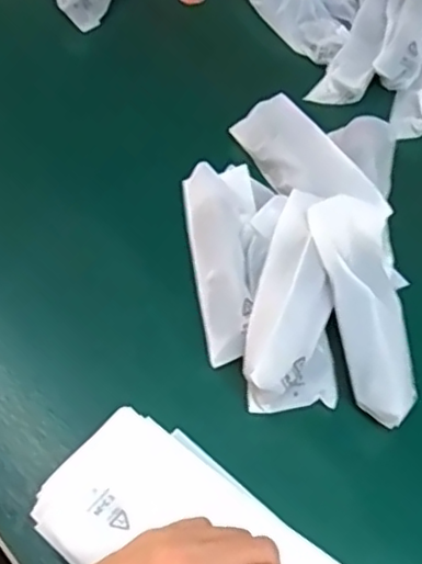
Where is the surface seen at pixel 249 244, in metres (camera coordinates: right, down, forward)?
(0.028, -0.026, 0.485)

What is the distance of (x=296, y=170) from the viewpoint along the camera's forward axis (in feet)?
1.687

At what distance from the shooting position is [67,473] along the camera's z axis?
39.0 cm

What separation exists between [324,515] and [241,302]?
0.484 ft

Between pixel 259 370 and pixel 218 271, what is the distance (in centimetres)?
10.6

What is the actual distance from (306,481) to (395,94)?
353mm

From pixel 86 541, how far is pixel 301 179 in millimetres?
290

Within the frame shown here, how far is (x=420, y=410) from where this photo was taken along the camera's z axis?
44.4cm

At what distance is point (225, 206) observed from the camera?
1.626ft

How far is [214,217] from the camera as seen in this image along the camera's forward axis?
0.496 meters

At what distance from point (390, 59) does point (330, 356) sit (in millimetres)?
285

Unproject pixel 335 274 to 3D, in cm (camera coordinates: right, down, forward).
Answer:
(8.2, -0.4, 44.6)

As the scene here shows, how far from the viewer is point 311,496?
43.0 centimetres

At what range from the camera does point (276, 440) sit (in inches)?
17.50

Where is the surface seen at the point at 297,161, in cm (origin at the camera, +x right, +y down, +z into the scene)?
(6.5, -8.8, 51.3)

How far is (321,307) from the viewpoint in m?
0.450

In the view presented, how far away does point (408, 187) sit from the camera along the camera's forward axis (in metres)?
0.583
